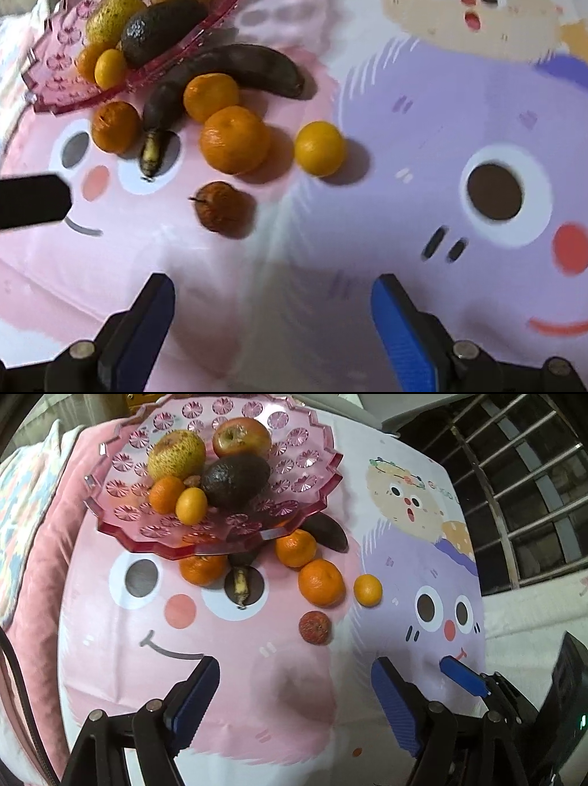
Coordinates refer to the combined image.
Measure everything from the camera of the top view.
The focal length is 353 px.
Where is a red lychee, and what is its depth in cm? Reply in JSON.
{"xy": [221, 206], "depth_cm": 21.4}
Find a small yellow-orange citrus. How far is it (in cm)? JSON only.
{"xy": [319, 147], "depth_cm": 20.4}
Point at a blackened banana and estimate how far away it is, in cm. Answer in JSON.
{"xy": [213, 66], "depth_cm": 25.6}
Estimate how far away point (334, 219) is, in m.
0.213
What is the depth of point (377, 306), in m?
0.111
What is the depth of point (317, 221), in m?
0.216
